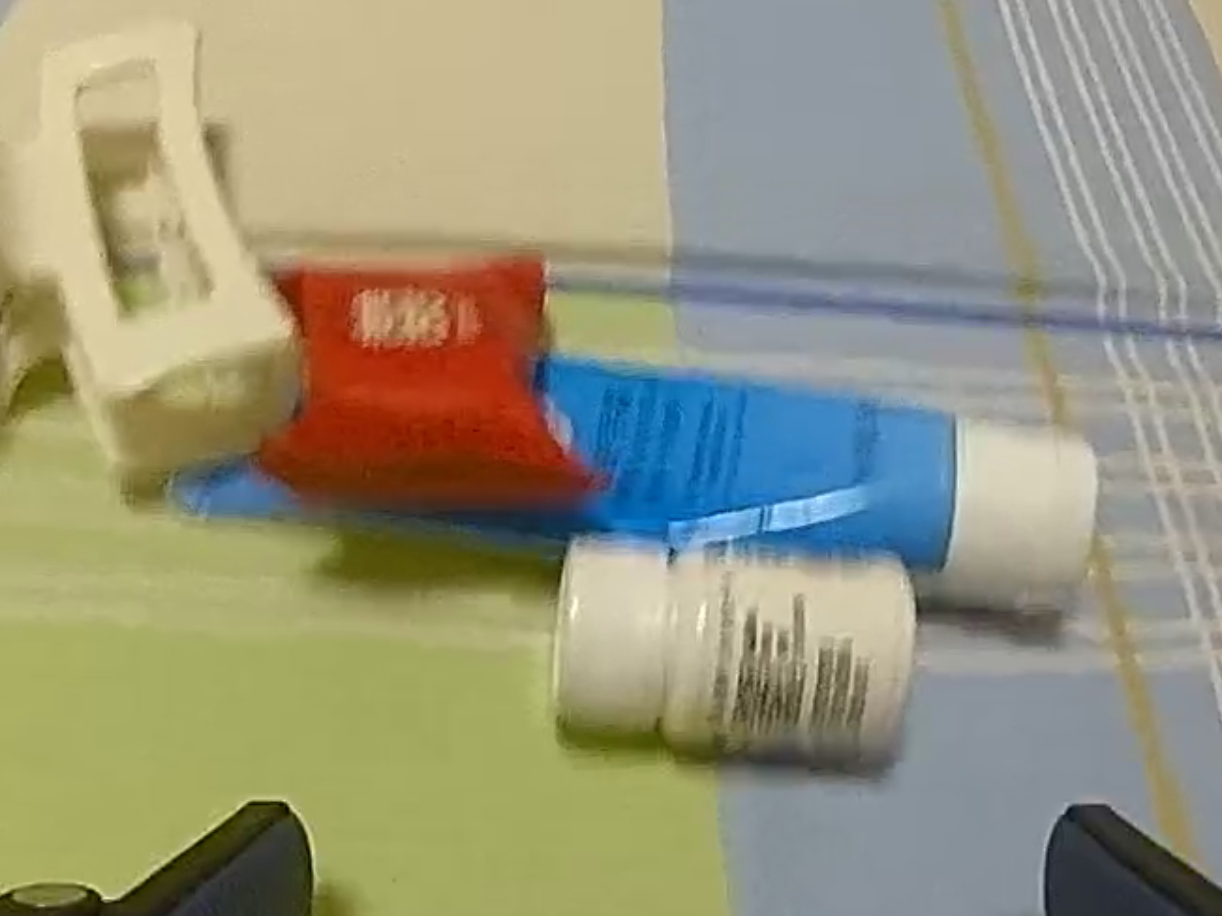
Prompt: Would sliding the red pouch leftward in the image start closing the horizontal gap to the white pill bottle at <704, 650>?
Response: No.

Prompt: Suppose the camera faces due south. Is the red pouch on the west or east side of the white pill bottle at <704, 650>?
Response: East.

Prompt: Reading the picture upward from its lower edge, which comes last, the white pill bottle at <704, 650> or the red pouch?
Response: The red pouch.

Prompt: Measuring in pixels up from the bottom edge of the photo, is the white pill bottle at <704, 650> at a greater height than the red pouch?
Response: No.

